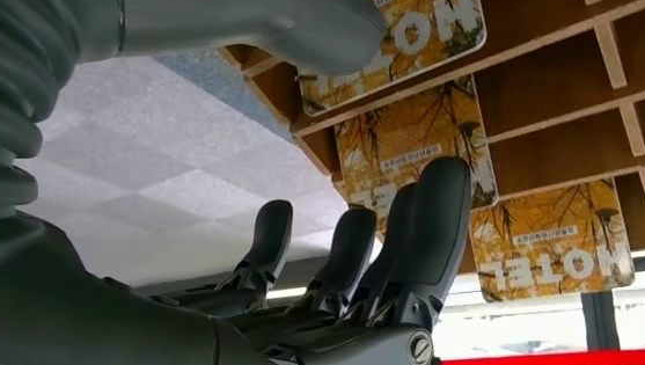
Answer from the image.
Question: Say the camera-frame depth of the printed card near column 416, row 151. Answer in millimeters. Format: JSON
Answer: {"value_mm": 138}

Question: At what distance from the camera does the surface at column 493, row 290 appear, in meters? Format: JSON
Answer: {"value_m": 0.148}

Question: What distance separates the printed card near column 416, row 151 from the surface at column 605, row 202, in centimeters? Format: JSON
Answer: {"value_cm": 5.4}

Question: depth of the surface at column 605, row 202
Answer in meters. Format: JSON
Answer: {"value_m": 0.133}

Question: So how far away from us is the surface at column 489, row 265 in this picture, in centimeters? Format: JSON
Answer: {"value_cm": 15.0}

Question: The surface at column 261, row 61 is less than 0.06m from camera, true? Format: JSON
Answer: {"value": false}

